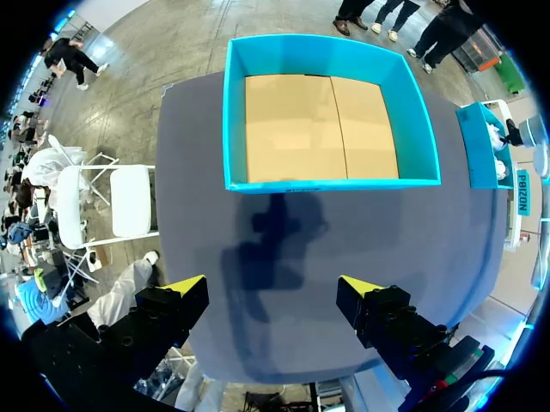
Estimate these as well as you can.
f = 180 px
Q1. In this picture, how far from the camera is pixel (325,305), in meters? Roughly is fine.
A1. The camera is 0.39 meters from pixel (325,305).

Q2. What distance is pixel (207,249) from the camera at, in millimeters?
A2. Maybe 384 millimeters.

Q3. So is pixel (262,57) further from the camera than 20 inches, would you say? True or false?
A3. false

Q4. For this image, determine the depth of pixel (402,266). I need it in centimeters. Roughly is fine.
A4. Depth: 37 centimeters.

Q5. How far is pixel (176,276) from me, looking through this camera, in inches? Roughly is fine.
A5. I'd say 15 inches.

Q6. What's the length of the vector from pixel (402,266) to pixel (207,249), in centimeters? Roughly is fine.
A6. Roughly 49 centimeters in a straight line.

